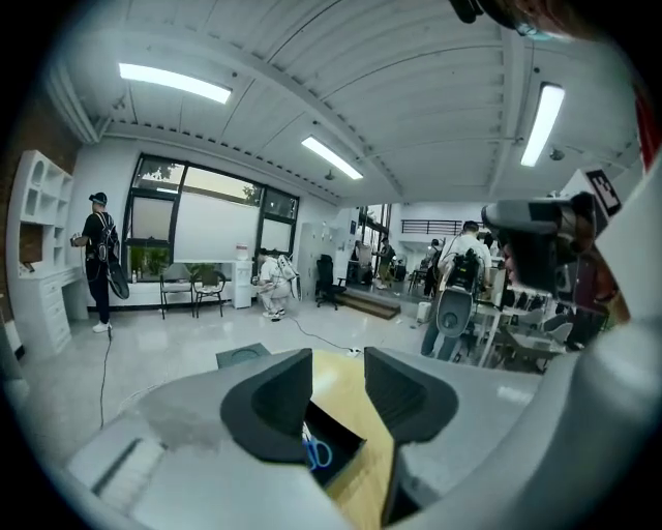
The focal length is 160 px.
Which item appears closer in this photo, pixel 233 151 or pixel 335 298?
pixel 233 151

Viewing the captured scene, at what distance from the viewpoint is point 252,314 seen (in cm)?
233.6

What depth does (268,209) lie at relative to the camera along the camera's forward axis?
3.17m

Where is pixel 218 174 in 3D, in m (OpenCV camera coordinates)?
(-2.182, -1.779, 2.273)

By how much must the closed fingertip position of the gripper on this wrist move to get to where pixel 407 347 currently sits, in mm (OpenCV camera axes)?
(990, 1034, 1815)

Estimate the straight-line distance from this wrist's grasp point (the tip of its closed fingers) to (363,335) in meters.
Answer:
2.30

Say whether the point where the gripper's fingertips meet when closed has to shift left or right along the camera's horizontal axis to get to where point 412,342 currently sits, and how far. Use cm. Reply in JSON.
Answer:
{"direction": "right", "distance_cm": 114.2}

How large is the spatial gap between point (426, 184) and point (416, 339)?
2931 mm

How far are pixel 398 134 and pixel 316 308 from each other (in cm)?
318.0

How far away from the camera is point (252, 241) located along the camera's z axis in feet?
10.07

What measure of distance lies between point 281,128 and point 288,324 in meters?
2.85

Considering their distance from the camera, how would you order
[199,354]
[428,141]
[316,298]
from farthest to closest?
1. [316,298]
2. [428,141]
3. [199,354]

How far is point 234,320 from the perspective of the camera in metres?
2.01

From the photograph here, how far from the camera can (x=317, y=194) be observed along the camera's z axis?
11.939 feet

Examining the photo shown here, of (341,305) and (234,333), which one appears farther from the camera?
(341,305)

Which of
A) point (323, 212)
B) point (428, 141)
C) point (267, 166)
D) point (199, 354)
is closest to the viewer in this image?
point (199, 354)

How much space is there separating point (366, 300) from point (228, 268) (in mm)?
3039

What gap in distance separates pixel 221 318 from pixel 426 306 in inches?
140.10

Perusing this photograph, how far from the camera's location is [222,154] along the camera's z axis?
2.01m

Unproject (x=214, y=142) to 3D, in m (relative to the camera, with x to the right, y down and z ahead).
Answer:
(-2.016, -2.126, 1.796)

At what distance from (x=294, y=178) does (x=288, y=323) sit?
9.763ft

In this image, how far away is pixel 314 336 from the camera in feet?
6.55

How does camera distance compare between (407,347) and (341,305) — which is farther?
(341,305)

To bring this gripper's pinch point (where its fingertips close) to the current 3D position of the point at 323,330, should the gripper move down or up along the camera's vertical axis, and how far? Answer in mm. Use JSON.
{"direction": "down", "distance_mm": 856}

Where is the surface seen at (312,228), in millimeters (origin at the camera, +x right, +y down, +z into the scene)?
(-482, -891, 3337)

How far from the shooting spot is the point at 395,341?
2.09m

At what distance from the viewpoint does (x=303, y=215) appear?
12.111 feet
